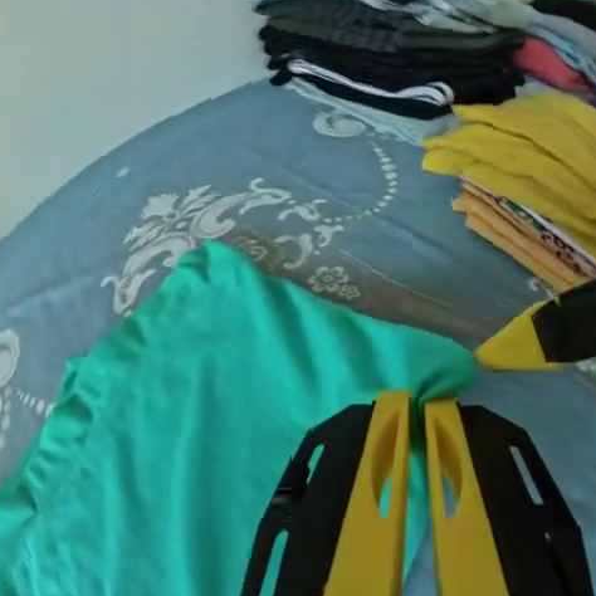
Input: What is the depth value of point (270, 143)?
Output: About 66.4 centimetres.
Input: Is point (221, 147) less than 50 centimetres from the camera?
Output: Nope.
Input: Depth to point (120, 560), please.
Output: About 25.7 centimetres.
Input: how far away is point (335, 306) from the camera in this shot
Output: About 36.2 centimetres.
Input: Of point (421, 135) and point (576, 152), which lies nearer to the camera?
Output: Point (576, 152).
